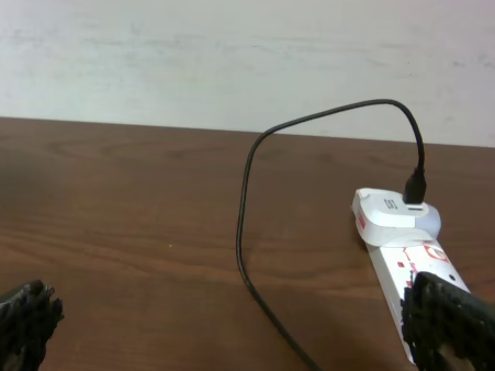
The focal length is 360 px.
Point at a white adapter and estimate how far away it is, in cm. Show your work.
Pixel: (398, 226)
Opposite edges: (379, 278), (444, 252)
Size in pixels = sqrt((444 - 379)^2 + (278 - 252)^2) = 70 px
Real size: about 6.8 cm
Depth = focal length * real size / size in pixels = 360 * 6.8 / 70 = 35.0 cm
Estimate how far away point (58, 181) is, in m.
0.478
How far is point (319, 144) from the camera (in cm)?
57.6
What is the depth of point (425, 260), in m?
0.317
